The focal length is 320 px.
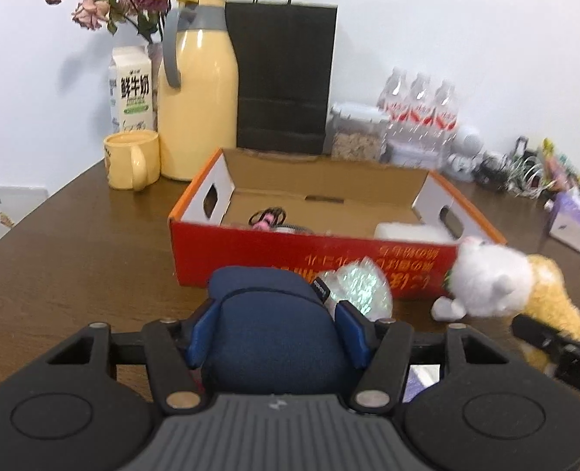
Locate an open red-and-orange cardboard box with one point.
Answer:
[238, 253]

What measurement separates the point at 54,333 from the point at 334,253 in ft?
0.841

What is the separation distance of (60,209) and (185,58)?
29.7cm

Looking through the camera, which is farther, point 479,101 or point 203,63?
point 479,101

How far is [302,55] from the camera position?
540 millimetres

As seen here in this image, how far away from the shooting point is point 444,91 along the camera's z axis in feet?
2.097

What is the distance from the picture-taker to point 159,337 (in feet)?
0.285

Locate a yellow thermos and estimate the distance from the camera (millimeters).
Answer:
(197, 101), 454 millimeters

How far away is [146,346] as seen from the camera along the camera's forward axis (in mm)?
82

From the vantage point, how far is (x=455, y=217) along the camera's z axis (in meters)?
0.379

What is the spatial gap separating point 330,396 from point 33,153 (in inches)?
42.20

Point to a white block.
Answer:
[411, 231]

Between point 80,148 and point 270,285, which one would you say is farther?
point 80,148

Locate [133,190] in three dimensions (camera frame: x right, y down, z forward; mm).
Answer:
(-247, -70, 465)

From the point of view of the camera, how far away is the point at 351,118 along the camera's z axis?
57.7 cm

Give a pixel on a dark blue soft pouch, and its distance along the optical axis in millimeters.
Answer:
(273, 327), 122 millimeters

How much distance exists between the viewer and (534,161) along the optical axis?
65.9cm

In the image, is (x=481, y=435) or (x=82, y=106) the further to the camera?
(x=82, y=106)

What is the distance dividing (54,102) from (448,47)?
1.034 metres

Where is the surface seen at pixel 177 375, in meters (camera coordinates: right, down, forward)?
(-0.027, 0.034, 0.069)

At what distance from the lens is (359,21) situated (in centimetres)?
58.9
